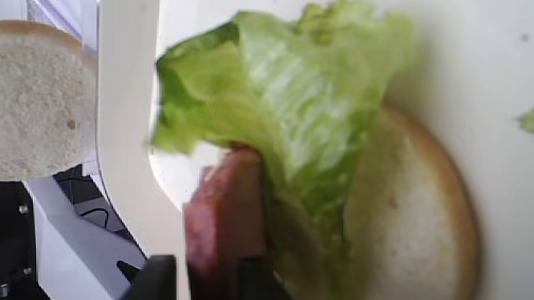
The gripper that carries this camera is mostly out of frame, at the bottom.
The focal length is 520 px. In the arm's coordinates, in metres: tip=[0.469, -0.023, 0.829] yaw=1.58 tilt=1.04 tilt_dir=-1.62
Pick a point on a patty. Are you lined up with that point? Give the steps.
Patty: at (221, 223)
Spot straight below the gripper: (207, 296)
Offset right in the picture: about 0.003 m
Offset up in the picture: about 0.020 m
Picture right, in the arm's axes = (cos(yaw), sin(yaw)) = (cos(1.58), sin(1.58)) = (-0.009, 1.000)
Picture up, in the arm's axes = (-sin(yaw), cos(yaw)) = (-1.000, -0.009)
Move = offset right * picture right + offset up * picture up = 0.003 * (-0.009, 1.000) + 0.020 * (-1.000, -0.009) = (-0.020, 0.003) m
New position = tip + move = (0.469, -0.023) + (-0.020, 0.003) = (0.449, -0.020) m
Distance to move = sqrt((-0.020)^2 + 0.003^2) = 0.02022 m
Lined up (within 0.02 m)? 0.02022 >= 0.02, so no
